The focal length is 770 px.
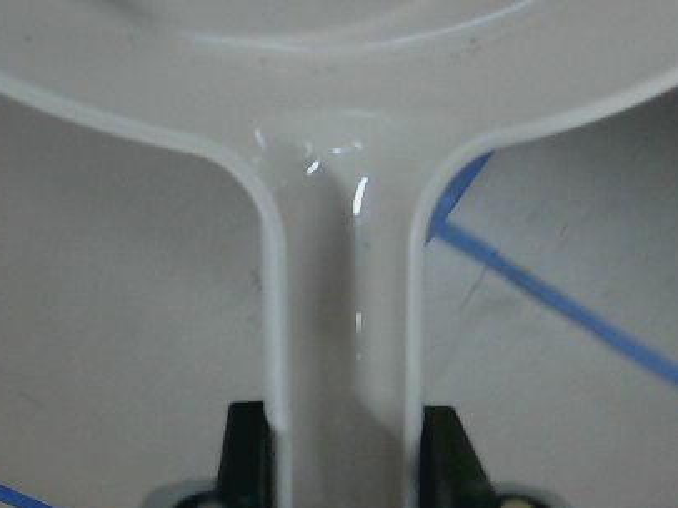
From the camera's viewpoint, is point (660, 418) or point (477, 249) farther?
point (660, 418)

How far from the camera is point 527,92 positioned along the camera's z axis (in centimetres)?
15.1

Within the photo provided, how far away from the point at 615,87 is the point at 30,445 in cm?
32.3

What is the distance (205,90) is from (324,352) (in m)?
0.057

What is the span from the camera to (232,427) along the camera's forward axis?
134mm

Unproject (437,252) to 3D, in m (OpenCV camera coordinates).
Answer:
(0.046, -0.001, 0.371)

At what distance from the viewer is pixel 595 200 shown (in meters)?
0.376

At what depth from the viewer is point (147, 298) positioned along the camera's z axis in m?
0.352

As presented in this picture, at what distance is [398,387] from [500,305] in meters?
0.247

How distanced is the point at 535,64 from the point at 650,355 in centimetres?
28.9

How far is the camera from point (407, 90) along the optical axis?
15.8 cm

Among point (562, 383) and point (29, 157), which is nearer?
point (29, 157)

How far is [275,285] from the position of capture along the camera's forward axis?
0.145 metres

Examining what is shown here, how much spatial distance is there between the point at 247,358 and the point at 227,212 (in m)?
0.073

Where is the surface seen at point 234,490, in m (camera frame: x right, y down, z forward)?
(-0.016, 0.035, 0.114)

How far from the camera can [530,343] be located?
1.286 feet

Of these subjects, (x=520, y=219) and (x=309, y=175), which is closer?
(x=309, y=175)

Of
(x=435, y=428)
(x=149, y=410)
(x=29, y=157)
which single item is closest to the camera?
(x=435, y=428)

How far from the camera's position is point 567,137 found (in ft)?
1.196

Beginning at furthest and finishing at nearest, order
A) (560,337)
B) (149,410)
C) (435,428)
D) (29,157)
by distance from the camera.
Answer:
(560,337)
(149,410)
(29,157)
(435,428)

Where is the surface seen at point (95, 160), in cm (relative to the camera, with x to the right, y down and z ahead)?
(-10.6, -4.1, 33.1)

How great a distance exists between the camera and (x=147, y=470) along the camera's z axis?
377 mm

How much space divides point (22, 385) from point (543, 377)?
257mm
